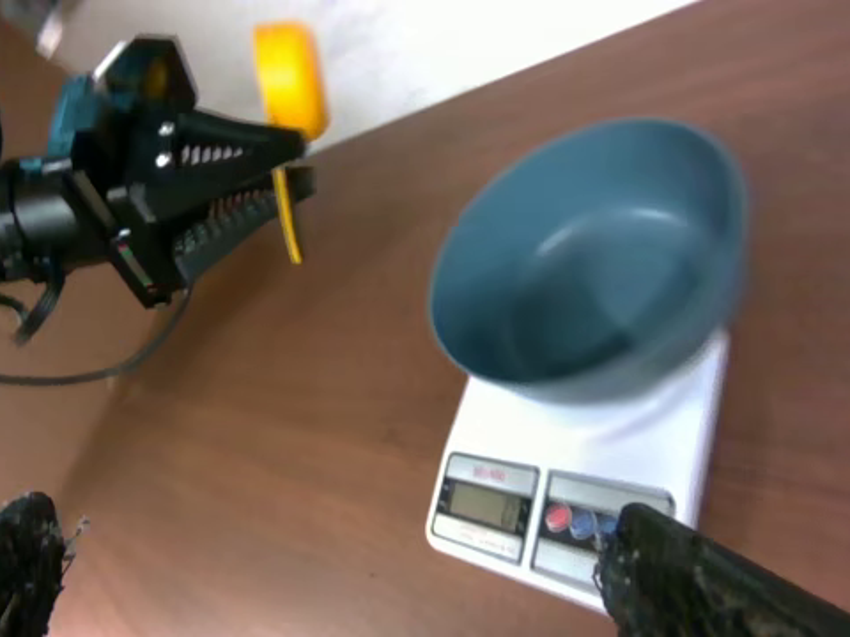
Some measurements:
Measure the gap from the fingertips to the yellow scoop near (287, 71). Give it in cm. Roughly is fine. 22 cm
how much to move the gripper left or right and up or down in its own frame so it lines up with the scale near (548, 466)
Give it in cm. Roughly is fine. right 12 cm, down 14 cm
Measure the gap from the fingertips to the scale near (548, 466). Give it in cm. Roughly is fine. 27 cm
